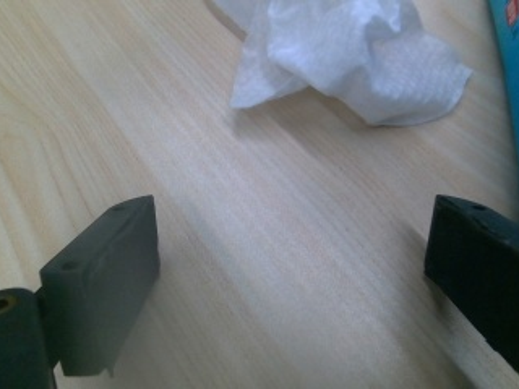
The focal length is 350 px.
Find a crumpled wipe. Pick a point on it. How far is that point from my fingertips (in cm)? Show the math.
Where the fingertips would meet: pixel (288, 214), depth ~ 11.2 cm
Crumpled wipe: pixel (347, 55), depth ~ 10.0 cm
Forward = object depth - fingertip depth = 10.0 - 11.2 = -1.2 cm
Right of the fingertips ~ 1.6 cm
Down from the fingertips ~ -4.6 cm
Distance = sqrt(forward**2 + right**2 + down**2) = sqrt((-1.2)**2 + 1.6**2 + (-4.6)**2) = 5.0 cm
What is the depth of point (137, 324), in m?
0.095
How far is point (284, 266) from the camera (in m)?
0.102
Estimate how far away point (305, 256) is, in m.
0.103
